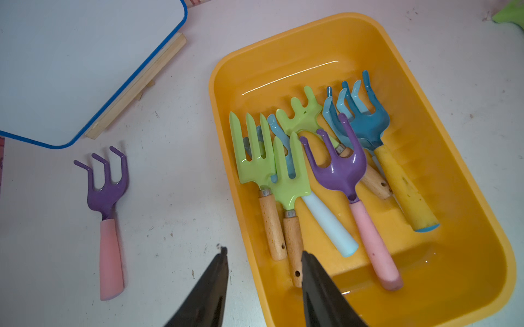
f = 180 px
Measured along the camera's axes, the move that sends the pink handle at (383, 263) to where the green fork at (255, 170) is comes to 0.15 metres to the left, 0.10 metres up and 0.03 metres forward.
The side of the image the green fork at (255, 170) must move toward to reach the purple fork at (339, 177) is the right.
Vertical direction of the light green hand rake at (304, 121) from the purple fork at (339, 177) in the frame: up
